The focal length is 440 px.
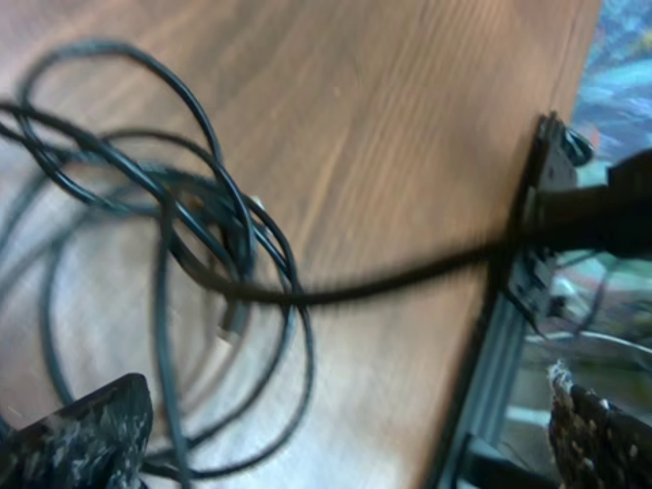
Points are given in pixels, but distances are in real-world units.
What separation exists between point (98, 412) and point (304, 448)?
22.9cm

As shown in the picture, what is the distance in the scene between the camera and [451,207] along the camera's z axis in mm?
392

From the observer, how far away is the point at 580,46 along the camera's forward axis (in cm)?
59.8

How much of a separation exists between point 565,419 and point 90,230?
22.1 cm

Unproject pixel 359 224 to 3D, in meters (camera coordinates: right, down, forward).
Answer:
(0.025, -0.015, 0.328)

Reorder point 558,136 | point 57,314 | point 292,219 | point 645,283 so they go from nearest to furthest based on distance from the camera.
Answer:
point 57,314
point 292,219
point 558,136
point 645,283

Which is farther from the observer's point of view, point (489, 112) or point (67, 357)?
point (489, 112)

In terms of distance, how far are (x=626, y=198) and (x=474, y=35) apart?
0.758 feet

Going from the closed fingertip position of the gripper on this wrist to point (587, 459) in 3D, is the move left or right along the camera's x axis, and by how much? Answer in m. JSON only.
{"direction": "right", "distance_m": 0.043}

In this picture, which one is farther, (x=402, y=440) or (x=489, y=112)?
(x=489, y=112)

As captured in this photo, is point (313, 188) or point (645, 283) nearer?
point (313, 188)

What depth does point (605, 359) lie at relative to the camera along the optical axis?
126.4 centimetres

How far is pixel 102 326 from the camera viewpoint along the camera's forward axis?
0.739 ft

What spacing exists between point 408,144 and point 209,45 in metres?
0.173

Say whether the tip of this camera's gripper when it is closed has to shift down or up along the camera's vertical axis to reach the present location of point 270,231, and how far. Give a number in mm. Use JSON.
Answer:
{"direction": "up", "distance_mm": 42}

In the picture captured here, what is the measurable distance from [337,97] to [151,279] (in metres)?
0.185

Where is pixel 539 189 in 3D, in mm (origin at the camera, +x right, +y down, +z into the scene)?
(219, -56, 435)

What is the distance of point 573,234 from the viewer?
36.1 cm

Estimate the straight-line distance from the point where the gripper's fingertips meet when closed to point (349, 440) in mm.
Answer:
232

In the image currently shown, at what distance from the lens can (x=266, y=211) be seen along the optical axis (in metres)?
0.285

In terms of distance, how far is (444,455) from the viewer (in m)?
0.342

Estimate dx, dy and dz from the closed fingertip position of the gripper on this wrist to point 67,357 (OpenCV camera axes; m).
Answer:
(-0.127, 0.020, 0.121)

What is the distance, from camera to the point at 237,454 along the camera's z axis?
25.7 centimetres

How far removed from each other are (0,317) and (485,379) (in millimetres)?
337

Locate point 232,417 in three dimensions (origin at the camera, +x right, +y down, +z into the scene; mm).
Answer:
(-53, 100, 258)

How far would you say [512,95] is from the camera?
476 millimetres

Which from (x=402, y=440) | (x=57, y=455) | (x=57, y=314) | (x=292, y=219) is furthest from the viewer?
(x=402, y=440)
